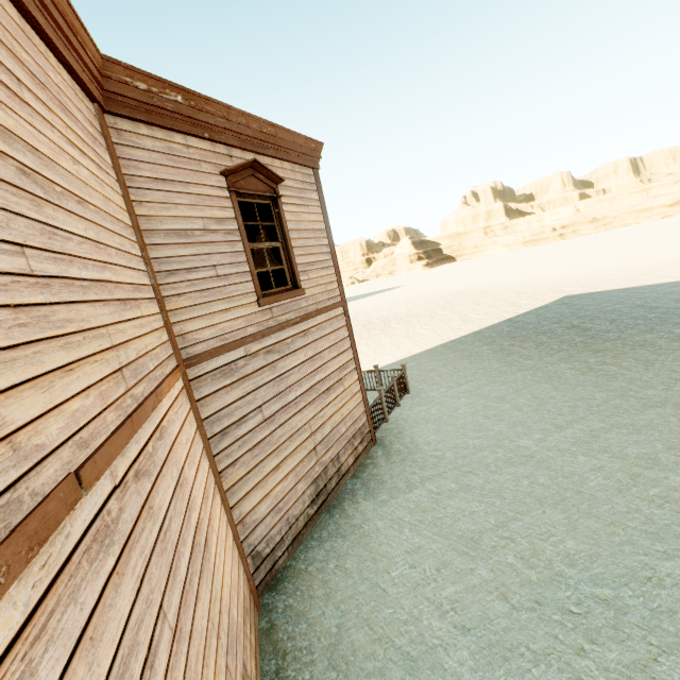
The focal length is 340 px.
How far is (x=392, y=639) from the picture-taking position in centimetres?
409

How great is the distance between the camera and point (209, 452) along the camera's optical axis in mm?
4375

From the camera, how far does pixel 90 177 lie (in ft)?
9.59

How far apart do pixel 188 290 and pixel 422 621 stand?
5.11 metres

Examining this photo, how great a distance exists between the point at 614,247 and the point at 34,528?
55.3 metres

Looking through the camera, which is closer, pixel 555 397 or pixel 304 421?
pixel 304 421

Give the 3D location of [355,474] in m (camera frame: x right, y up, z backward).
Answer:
(0.34, -2.98, -7.53)

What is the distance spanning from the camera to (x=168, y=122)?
14.2 ft

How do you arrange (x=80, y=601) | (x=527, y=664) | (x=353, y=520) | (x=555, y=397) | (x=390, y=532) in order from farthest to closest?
(x=555, y=397)
(x=353, y=520)
(x=390, y=532)
(x=527, y=664)
(x=80, y=601)

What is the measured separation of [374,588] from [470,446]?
387 centimetres

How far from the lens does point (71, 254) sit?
2.21 meters

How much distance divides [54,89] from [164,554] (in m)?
3.60

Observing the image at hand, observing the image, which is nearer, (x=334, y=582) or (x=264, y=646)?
(x=264, y=646)

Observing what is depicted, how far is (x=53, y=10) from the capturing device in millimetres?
2715

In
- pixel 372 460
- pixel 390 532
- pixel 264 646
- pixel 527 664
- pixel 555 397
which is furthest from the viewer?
pixel 555 397

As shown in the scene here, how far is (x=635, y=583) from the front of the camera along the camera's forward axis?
4.09 meters

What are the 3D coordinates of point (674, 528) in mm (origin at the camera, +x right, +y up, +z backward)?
(4592, -2591, -4672)

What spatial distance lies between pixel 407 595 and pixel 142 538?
12.9 ft

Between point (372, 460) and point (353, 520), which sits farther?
point (372, 460)

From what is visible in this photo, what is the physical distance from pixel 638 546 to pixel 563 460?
203cm

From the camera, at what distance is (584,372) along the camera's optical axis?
997 centimetres

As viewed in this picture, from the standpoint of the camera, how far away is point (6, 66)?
6.68ft

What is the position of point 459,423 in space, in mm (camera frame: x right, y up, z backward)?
(3057, -2133, -8695)
